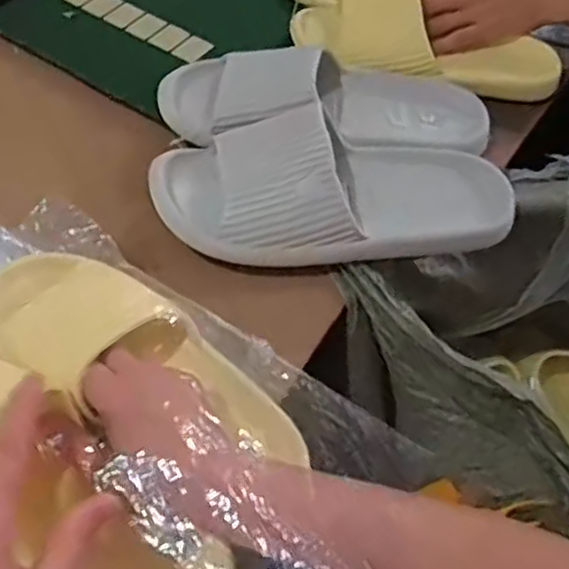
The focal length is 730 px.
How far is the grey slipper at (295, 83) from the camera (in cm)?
64.4
